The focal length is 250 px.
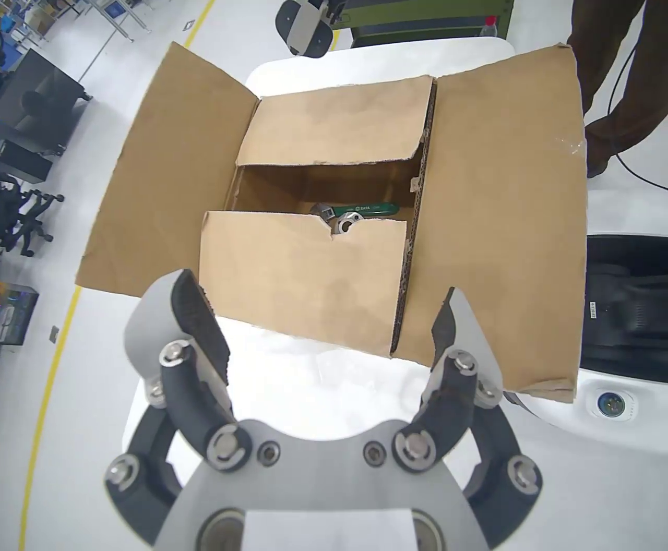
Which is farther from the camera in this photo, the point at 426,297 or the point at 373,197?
the point at 373,197

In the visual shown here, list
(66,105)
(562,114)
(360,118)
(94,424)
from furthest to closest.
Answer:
(66,105), (94,424), (360,118), (562,114)

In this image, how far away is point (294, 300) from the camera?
0.257 metres

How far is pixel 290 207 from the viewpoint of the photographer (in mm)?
455

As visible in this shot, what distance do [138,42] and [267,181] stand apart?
377.6 centimetres

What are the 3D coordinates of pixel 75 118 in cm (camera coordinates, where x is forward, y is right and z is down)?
(256.7, -284.9, -183.5)

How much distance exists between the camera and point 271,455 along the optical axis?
0.060m

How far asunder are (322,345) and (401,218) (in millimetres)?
242

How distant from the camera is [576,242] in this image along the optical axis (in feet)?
0.506

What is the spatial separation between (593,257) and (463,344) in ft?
2.578

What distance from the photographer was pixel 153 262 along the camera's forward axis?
27.2cm

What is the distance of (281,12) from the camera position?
0.227 meters

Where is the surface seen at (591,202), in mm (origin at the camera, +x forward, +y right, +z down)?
(545, 638, -183)

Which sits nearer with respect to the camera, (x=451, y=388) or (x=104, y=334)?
(x=451, y=388)

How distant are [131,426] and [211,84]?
65.2cm

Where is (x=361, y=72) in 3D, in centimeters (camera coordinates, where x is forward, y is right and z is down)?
(50.1, 7.8, -43.0)

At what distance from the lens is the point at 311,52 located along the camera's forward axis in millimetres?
243

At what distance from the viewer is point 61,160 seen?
2415 millimetres

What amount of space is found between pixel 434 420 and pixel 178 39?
338.4 cm

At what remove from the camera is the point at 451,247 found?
0.671 ft

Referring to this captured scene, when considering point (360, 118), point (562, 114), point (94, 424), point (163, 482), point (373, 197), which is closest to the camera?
point (163, 482)

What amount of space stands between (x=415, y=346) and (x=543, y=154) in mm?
177
